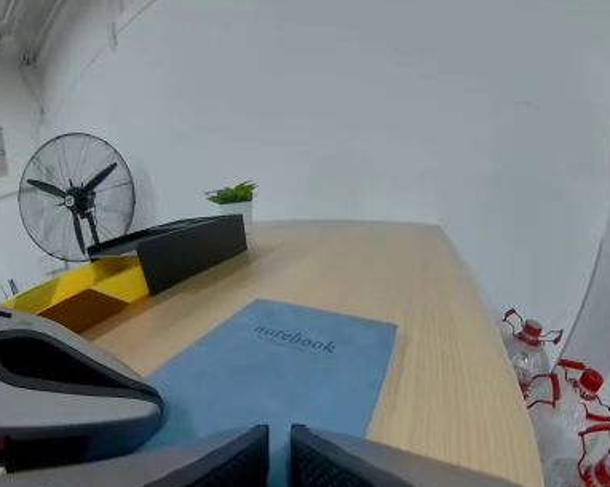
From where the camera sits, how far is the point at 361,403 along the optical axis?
0.384 ft

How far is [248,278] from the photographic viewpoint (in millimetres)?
349

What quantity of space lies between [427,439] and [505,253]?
2.843ft

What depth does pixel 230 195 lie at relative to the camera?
696 mm

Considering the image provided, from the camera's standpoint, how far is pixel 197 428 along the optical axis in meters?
0.100

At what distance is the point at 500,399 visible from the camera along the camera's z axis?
11.5cm

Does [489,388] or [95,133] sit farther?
[95,133]

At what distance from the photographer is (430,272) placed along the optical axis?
348mm

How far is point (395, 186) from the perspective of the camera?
82.3 centimetres

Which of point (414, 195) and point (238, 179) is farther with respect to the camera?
point (238, 179)

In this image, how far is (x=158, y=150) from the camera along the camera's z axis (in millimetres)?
1201

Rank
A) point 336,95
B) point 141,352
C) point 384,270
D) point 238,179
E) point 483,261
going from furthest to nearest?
point 238,179
point 336,95
point 483,261
point 384,270
point 141,352

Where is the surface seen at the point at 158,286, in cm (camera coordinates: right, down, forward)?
(-21.2, 5.4, 31.2)

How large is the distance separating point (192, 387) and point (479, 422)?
0.594 ft

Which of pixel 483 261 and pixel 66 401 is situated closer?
pixel 66 401

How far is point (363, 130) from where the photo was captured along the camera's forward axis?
32.41 inches

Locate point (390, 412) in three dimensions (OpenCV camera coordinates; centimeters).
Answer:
(5.3, 9.6, 11.6)

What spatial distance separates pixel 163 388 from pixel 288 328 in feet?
0.337

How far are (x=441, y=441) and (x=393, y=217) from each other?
2.666ft

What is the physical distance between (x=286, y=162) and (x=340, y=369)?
91.2 cm

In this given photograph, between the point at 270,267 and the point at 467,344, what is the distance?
0.297 m

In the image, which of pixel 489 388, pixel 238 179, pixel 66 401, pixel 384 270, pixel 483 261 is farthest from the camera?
pixel 238 179

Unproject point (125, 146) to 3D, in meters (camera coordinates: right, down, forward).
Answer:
(-1.082, -0.670, 1.305)
